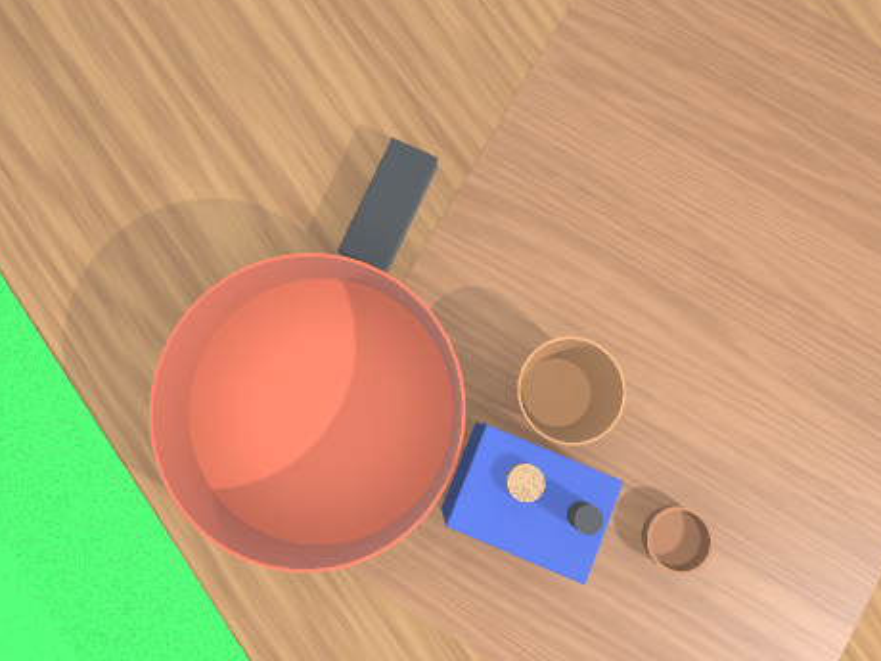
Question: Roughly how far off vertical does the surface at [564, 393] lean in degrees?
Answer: 90

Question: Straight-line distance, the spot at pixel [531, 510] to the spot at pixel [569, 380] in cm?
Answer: 9

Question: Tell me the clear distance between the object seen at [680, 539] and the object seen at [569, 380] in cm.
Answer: 6

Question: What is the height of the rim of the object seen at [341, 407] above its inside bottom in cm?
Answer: 6

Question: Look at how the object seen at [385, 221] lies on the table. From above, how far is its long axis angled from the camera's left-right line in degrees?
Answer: 65

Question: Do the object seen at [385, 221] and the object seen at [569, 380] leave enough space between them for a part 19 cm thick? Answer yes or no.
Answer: no

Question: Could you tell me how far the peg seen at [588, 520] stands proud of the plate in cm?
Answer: 2

